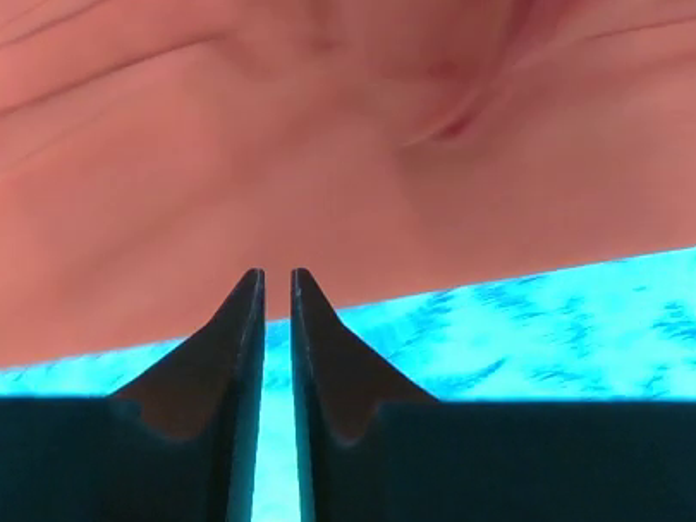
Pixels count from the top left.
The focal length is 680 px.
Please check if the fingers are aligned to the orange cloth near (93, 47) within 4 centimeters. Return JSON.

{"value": false}

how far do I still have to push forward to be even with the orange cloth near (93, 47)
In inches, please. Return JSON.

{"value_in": 4.2}

